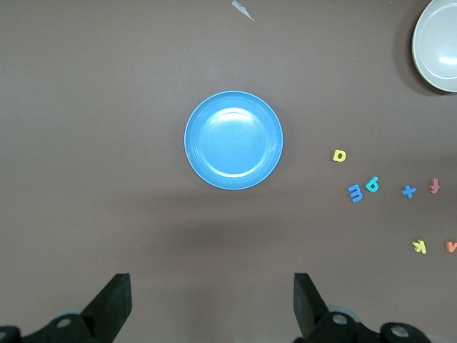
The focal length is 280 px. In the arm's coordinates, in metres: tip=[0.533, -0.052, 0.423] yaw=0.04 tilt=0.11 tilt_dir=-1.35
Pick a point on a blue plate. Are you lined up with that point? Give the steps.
Blue plate: pixel (233, 132)
Going straight down, the gripper lands at: (221, 166)
Gap right in the image ≈ 0.027 m
Gap up in the image ≈ 0.068 m
Image right, in the arm's axes = (cos(yaw), sin(yaw)) = (cos(0.04), sin(0.04)) = (0.999, 0.040)
Image up, in the arm's axes = (-sin(yaw), cos(yaw)) = (-0.040, 0.999)
Move = gap right · image right + gap up · image up = 0.027 · (0.999, 0.040) + 0.068 · (-0.040, 0.999) = (0.024, 0.069) m
New position = tip + move = (0.533, -0.052) + (0.024, 0.069) = (0.557, 0.017) m
Distance to move = √(0.024² + 0.069²) = 0.073 m
Lined up (within 0.02 m)? 0.073 ≥ 0.02, so no
